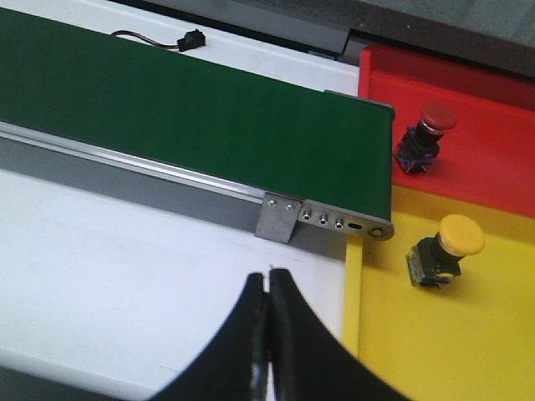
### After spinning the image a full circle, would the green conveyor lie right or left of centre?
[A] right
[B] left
B

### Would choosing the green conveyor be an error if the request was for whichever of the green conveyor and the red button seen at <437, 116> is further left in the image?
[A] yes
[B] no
B

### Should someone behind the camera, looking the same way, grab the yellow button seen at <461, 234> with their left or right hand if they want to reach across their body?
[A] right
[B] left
B

